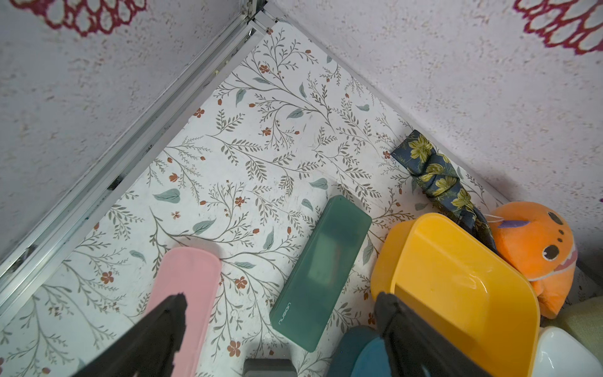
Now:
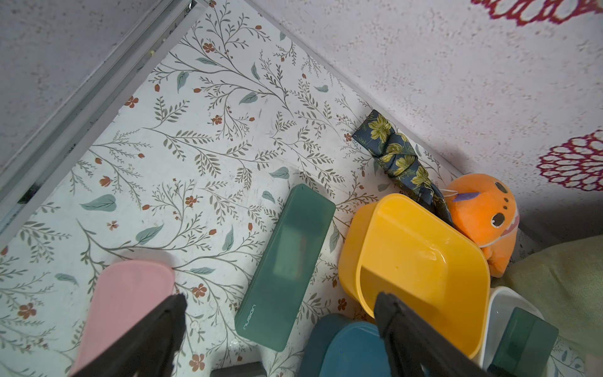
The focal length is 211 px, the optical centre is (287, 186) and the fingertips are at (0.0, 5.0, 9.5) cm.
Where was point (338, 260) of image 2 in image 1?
[370, 274]
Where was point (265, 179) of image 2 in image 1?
[305, 188]
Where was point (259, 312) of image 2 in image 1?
[293, 311]
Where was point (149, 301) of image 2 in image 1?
[198, 285]
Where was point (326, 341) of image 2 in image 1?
[355, 352]
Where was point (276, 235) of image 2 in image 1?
[312, 241]
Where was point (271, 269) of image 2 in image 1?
[306, 272]
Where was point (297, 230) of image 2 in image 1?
[332, 238]
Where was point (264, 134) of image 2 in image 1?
[307, 146]
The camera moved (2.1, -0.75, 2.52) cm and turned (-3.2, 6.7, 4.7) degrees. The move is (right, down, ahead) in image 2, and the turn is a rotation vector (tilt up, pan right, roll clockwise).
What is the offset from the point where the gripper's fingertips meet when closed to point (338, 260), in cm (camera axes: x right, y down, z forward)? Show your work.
In image 1: (370, 274)
Lens distortion: small
Corrected for the turn = (370, 274) rotated by (3.2, -6.7, -4.7) degrees = (347, 252)
Parallax in x = 347 - 338 = 9 px, too small to triangulate
Depth: about 32.7 cm
Right of the camera: about 7.9 cm
Down from the camera: about 10.8 cm
Offset = (right, down, depth) - fingertips = (7.9, 10.8, 32.7) - (0.0, 5.0, 9.5) = (7.9, 5.8, 23.2) cm
Would the fingertips close on that exact spot? no
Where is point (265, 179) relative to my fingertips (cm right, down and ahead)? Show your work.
In image 1: (305, 188)
Lens distortion: small
Corrected for the turn = (305, 188) rotated by (3.2, -6.7, -4.7) degrees = (280, 176)
Parallax in x = 280 - 265 = 15 px
Pixels from centre = 280 - 287 = -7 px
Depth = (focal length * move right - pixels from centre * move ahead) / parallax = (211 * 2.1 - (-7) * 2.52) / 15 = (443.1 - (-17.64)) / 15 = 460.74 / 15 = 30.7 cm
Right of the camera: about -3.1 cm
Down from the camera: about -0.9 cm
Offset = (right, down, depth) - fingertips = (-3.1, -0.9, 30.7) - (0.0, 5.0, 9.5) = (-3.1, -5.9, 21.2) cm
Would the fingertips close on that exact spot? no
